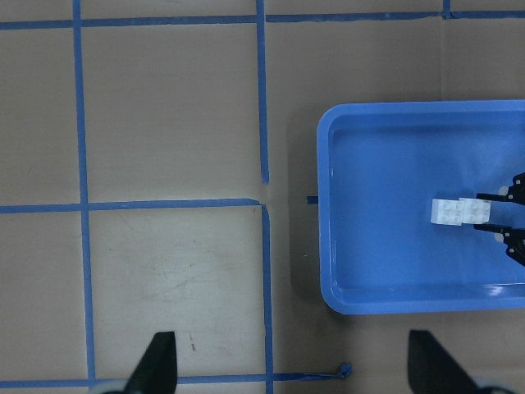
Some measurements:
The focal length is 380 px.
Query: Distance of the tray at (369,246) from the gripper fingertips?
Options: 37.3 cm | 25.3 cm
Result: 37.3 cm
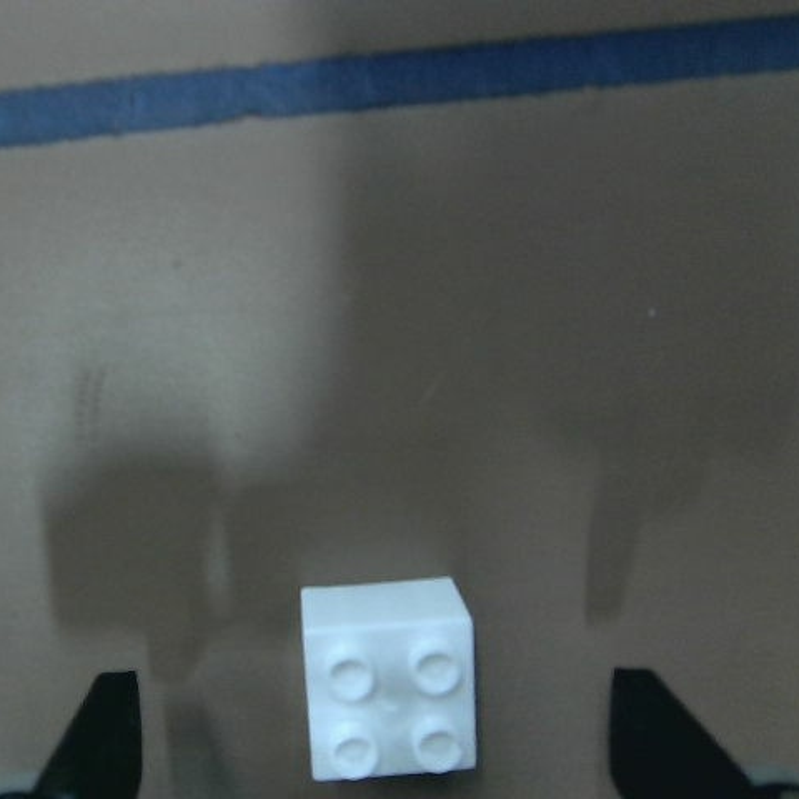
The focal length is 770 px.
Query: Distance of the block at (385,665) from the gripper fingertips?
Result: 0.9 cm
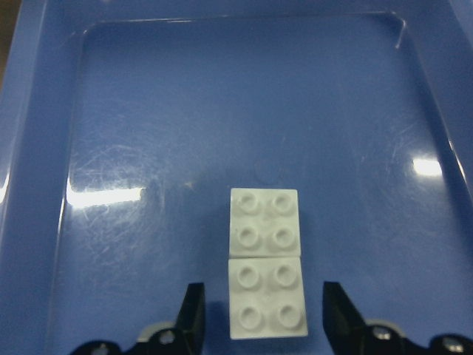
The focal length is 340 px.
Query: Distance of the blue tray at (147,111) from the gripper fingertips?
Options: 49.7 cm | 31.4 cm | 19.8 cm | 12.5 cm
Result: 12.5 cm
